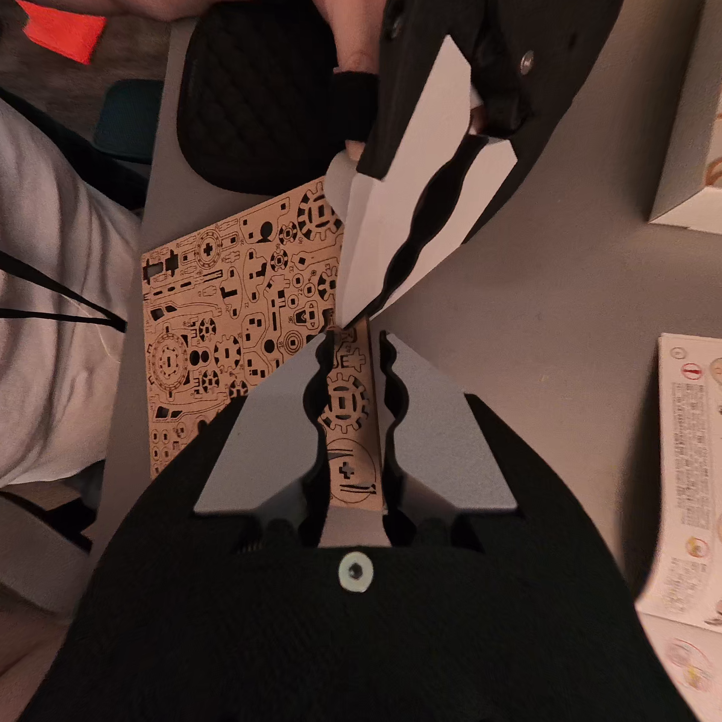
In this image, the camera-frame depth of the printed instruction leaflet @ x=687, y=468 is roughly 0.149 metres.
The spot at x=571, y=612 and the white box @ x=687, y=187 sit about 0.196 metres from each other.
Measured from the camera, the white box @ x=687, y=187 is 0.143 metres away.
